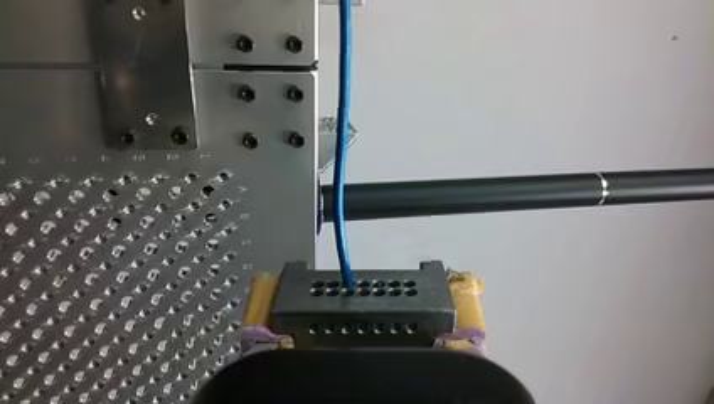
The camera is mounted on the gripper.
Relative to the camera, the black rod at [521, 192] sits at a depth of 40.8 cm.
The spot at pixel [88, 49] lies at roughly 29.4 cm from the camera.
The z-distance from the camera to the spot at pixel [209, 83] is 31.6 cm.
